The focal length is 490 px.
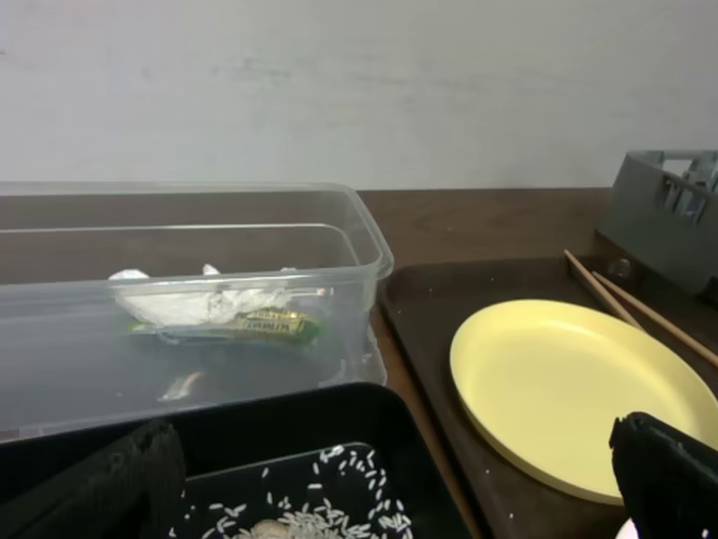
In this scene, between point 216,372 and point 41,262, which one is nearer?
point 216,372

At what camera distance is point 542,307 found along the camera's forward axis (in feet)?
1.317

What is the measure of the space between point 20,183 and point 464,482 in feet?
1.745

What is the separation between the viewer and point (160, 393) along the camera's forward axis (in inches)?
11.58

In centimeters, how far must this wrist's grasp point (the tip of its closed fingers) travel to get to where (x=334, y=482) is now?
19.1

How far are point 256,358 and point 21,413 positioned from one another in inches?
5.02

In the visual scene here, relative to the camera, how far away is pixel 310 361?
315 millimetres

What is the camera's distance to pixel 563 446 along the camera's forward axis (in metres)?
0.295

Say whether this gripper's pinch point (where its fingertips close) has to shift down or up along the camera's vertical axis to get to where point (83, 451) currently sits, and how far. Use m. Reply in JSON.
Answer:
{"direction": "down", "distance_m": 0.055}

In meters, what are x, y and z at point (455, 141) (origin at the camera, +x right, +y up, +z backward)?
(0.126, 0.166, -0.624)

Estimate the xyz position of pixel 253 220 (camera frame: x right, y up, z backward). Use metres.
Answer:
(-0.079, 0.037, -0.373)

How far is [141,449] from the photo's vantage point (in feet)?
0.272

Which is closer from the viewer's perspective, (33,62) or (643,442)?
(643,442)

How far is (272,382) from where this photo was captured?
12.38 inches

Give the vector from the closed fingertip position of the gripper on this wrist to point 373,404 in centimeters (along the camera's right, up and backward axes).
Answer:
(0.2, -4.4, -18.6)

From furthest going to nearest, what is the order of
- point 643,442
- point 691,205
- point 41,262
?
point 691,205 → point 41,262 → point 643,442

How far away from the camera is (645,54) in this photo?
0.623 meters

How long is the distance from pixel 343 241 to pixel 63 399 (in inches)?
7.69

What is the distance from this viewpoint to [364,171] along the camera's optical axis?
61.6 centimetres

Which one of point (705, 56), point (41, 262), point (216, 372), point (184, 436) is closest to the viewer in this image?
point (184, 436)

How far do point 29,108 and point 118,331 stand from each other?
0.357 m

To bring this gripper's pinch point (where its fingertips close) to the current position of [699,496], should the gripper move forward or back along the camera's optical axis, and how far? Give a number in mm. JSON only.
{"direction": "back", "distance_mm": 28}

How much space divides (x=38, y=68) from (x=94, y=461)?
1.747 feet

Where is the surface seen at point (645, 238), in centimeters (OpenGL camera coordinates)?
(32.1, 3.4, -52.0)

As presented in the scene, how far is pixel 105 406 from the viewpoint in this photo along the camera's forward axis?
0.290 meters

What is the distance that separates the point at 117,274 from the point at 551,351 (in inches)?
12.82

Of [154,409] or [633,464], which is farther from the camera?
[154,409]
